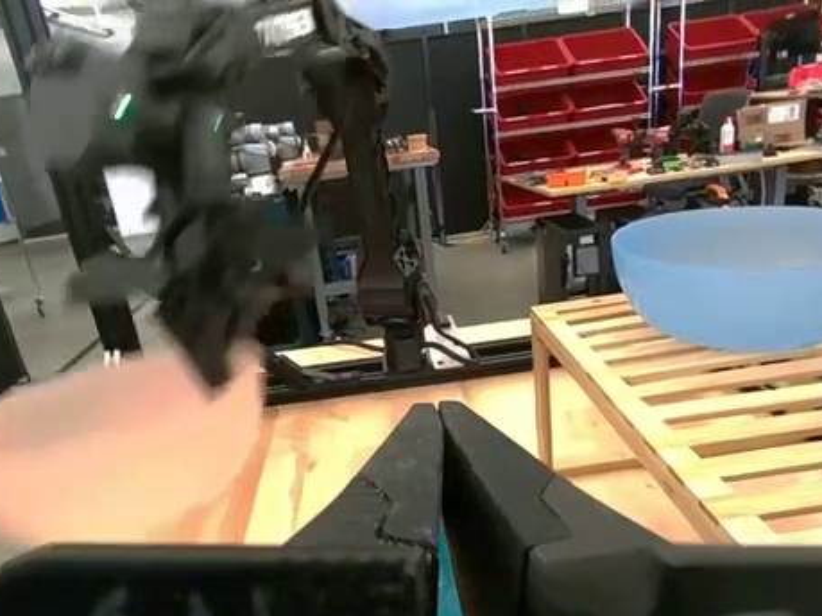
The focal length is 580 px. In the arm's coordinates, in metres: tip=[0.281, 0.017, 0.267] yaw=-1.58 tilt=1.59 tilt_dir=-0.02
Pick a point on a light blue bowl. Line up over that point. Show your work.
Light blue bowl: pixel (758, 278)
Going straight down, the gripper lands: below the picture
Offset right in the picture ~ 0.195 m
Offset up in the picture ~ 0.210 m
Picture right, in the arm's axes = (cos(yaw), sin(yaw)) = (cos(-1.58), sin(-1.58)) = (-0.009, -1.000)
Picture up, in the arm's axes = (-sin(yaw), cos(yaw)) = (1.000, -0.009)
Move = offset right * picture right + offset up * picture up = 0.195 * (-0.009, -1.000) + 0.210 * (1.000, -0.009) = (0.208, -0.197) m
New position = tip + move = (0.281, 0.017) + (0.208, -0.197) = (0.489, -0.180) m
Distance to move = sqrt(0.208**2 + (-0.197)**2) = 0.286 m
Lined up before moving (within 0.02 m)? 0.286 >= 0.02, so no
